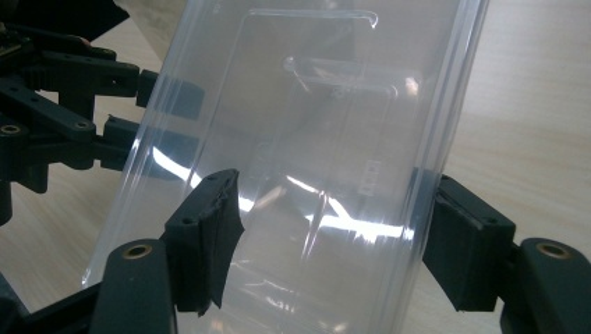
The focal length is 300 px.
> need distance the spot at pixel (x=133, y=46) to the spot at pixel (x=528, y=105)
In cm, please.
50.2
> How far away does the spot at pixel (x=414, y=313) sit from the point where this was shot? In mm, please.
163
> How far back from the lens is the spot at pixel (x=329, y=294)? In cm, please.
12.4
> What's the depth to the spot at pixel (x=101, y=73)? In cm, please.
17.5
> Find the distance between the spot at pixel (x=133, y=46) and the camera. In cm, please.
45.8
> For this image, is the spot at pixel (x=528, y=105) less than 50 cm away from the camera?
Yes.
